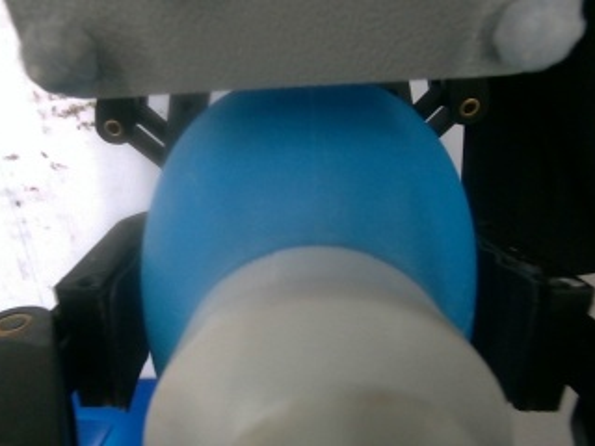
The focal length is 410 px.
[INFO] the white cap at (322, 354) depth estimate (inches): 2
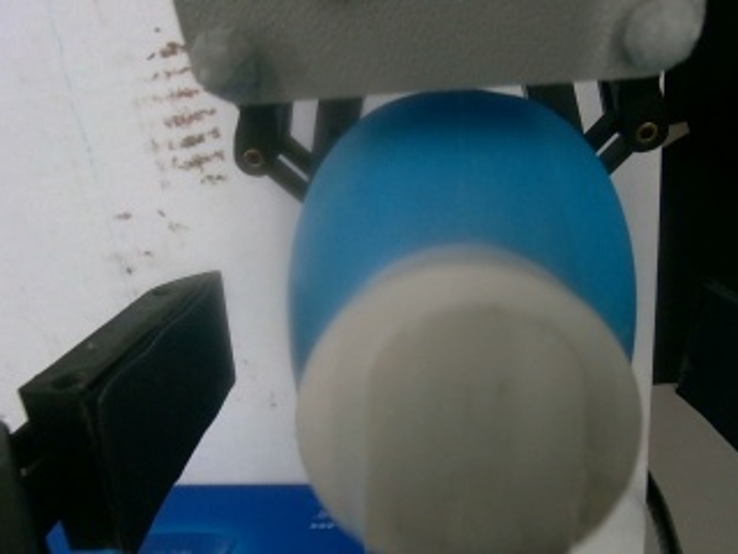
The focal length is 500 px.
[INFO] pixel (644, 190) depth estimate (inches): 10
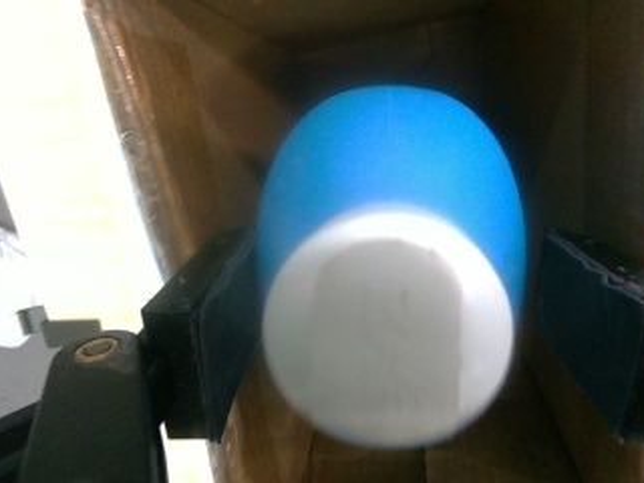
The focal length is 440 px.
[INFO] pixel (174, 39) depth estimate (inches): 4
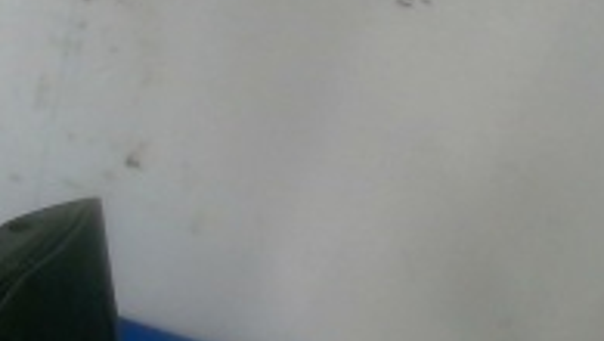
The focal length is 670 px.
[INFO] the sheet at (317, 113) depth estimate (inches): 12
